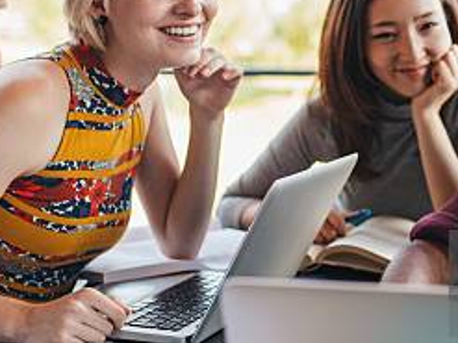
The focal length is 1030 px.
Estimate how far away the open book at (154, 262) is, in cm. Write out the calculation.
Endpoints: (86, 267), (241, 242)
True span ~ 27.4 cm
Span in the image = sqrt((241 - 86)**2 + (267 - 242)**2) = 157 px
Distance = focal length * true span / span in the image = 1030 * 27.4 / 157 = 179.8 cm
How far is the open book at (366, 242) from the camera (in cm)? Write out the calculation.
Endpoints: (304, 263), (414, 223)
True span ~ 19.8 cm
Span in the image = sqrt((414 - 304)**2 + (263 - 223)**2) = 117 px
Distance = focal length * true span / span in the image = 1030 * 19.8 / 117 = 174.3 cm
